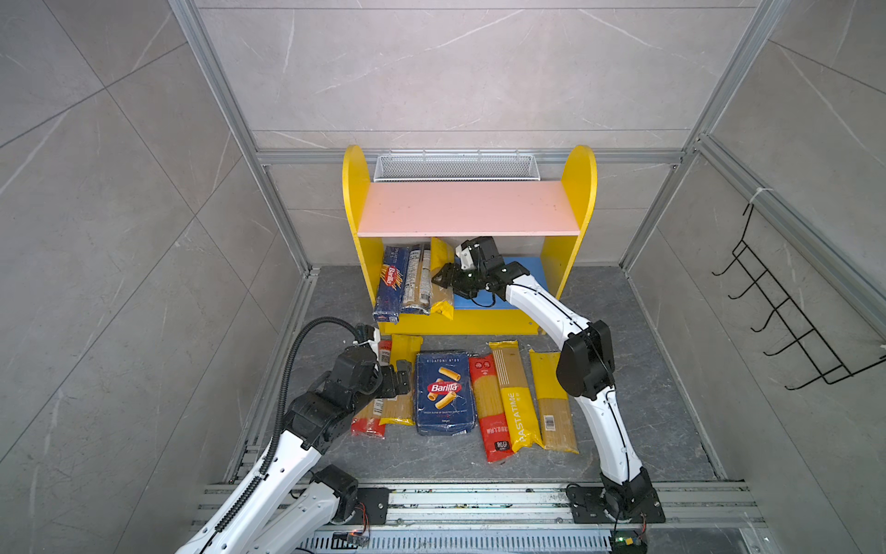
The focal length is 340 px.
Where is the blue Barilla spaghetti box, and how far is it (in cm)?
(389, 294), 91.4 cm
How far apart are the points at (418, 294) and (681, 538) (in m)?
0.801
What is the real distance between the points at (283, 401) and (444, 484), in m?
0.477
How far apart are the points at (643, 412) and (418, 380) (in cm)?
60.2
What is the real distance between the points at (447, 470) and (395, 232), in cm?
57.1
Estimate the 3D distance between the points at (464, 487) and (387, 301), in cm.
48.8
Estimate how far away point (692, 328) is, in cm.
97.4
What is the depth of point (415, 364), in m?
0.903
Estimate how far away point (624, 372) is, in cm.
96.8
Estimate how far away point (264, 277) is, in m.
1.011
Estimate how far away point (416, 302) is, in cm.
90.0
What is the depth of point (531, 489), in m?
0.784
